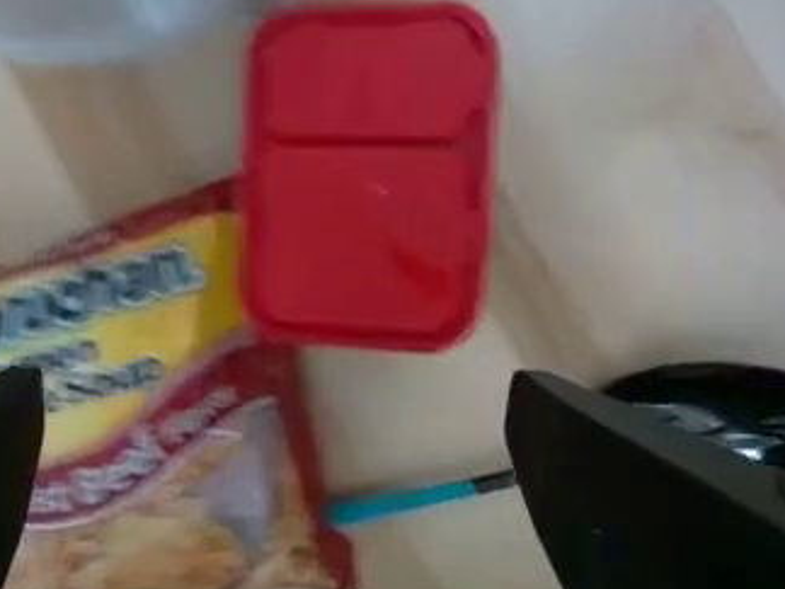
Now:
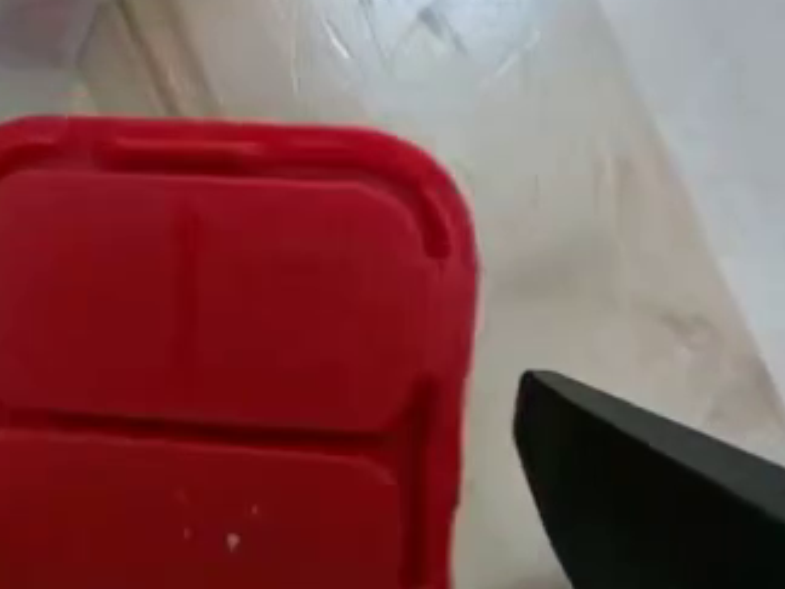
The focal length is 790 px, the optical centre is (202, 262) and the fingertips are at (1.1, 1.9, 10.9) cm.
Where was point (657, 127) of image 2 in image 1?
[720, 0]
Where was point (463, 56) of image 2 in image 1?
out of view
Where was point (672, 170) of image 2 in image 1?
[732, 28]
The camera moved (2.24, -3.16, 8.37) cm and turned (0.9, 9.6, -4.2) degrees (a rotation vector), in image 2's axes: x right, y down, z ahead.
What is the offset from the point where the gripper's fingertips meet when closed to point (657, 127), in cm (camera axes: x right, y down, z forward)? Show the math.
In image 1: (720, 0)
Lens distortion: small
Without the rotation = (720, 0) rotated by (-0.9, -9.6, 4.2) degrees = (561, 67)
Disparity in x = 561 − 657 = -96 px
Pixels from centre = 561 − 202 = 359 px
Depth = (focal length × move right − pixels from centre × move ahead) ÷ disparity = (790 × 2.24 − 359 × 8.37) ÷ (-96) = (1769.6 − 3004.83) ÷ (-96) = -1235.23 ÷ (-96) = 12.9 cm
Right of the camera = (x − centre x) × depth ÷ focal length = (657 − 202) × 12.9 ÷ 790 = 7.4 cm
Down from the camera = (y − centre y) × depth ÷ focal length = (127 − 262) × 12.9 ÷ 790 = -2.2 cm
Offset = (right, down, depth) − fingertips = (7.4, -2.2, 12.9) − (1.1, 1.9, 10.9) = (6.3, -4.1, 2.0) cm
Between the fingers? no
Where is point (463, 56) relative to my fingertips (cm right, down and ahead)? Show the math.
In image 1: out of view, so can't triangulate
Depth by eye ≈ 14.0 cm
Right of the camera = (x − centre x) × depth ÷ focal length = (463 − 202) × 14.0 ÷ 790 = 4.6 cm
Down from the camera = (y − centre y) × depth ÷ focal length = (56 − 262) × 14.0 ÷ 790 = -3.7 cm
Offset = (right, down, depth) − fingertips = (4.6, -3.7, 14.0) − (1.1, 1.9, 10.9) = (3.5, -5.6, 3.1) cm
Between the fingers? no
